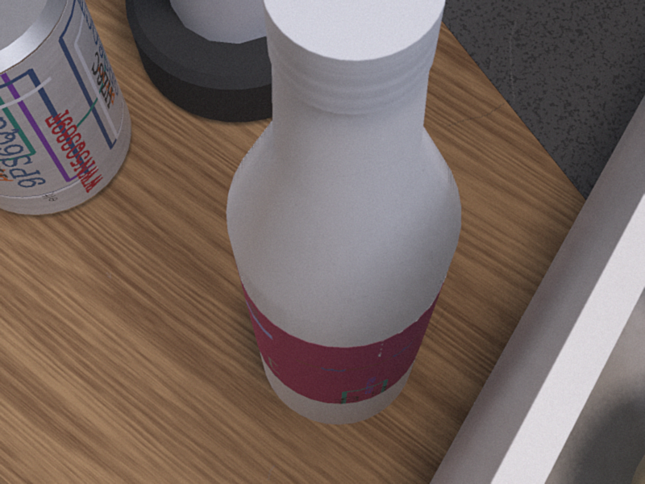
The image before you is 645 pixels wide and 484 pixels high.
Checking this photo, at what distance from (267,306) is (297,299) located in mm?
18

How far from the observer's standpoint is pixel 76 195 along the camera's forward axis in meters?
0.373

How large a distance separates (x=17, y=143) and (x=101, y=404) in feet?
0.343

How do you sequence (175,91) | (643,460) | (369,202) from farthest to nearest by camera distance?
(175,91), (643,460), (369,202)

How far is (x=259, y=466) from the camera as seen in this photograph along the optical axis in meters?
0.346

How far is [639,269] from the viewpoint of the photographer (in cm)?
14.1

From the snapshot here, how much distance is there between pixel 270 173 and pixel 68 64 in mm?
141

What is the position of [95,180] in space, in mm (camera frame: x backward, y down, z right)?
(-374, -25, -92)

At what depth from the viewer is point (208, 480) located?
13.57 inches

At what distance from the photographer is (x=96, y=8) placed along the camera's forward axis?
42.2cm

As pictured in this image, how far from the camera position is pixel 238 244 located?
0.226 metres

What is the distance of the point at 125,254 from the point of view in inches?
14.87

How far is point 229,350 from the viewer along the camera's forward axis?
0.363m

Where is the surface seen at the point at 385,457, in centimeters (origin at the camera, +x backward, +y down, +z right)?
(-34.7, 8.2, 2.4)

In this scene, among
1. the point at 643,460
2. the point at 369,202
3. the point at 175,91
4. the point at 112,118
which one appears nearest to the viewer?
the point at 369,202

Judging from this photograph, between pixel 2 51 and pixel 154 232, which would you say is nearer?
pixel 2 51

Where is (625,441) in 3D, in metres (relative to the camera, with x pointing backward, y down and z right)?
(-0.346, 0.075, 0.114)

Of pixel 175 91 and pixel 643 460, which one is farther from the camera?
pixel 175 91

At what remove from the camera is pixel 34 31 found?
0.948 ft

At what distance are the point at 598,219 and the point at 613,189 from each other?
0.013 metres

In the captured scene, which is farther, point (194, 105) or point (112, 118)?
point (194, 105)

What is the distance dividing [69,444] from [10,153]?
0.366ft

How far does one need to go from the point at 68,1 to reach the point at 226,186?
11.4 centimetres
